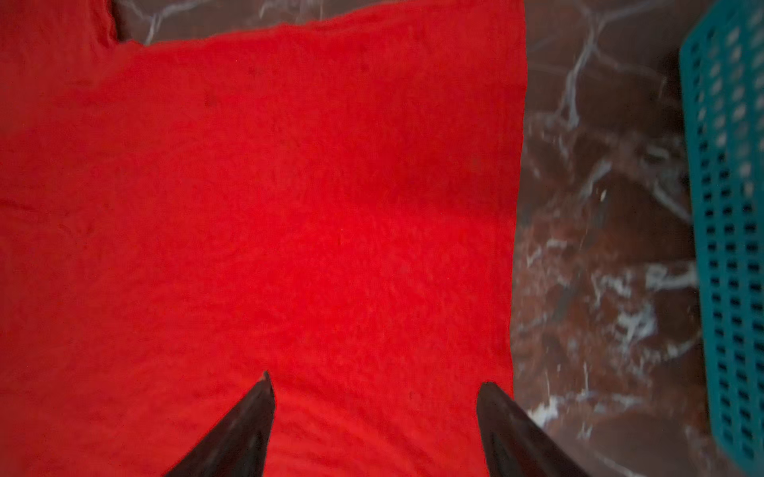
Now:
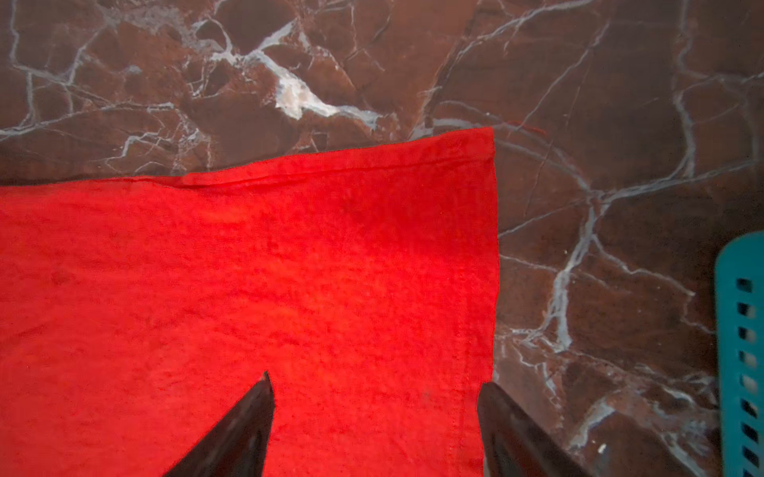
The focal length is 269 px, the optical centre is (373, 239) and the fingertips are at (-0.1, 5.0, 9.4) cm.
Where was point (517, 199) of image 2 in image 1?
[539, 25]
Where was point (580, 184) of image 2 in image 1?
[583, 10]
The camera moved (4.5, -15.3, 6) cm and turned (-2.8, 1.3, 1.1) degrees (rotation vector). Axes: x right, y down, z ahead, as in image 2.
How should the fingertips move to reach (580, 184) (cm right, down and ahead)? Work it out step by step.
In image 1: (583, 10)
Lens distortion: small, but non-square pixels can throw off triangulation
Depth ≈ 14.5 cm
Right of the camera ≈ 11.2 cm
Down from the camera ≈ -2.8 cm
Offset = (right, down, depth) − fingertips = (11.2, -2.8, 14.5) − (-0.1, 5.0, 9.4) = (11.3, -7.8, 5.1) cm
Between the fingers? no
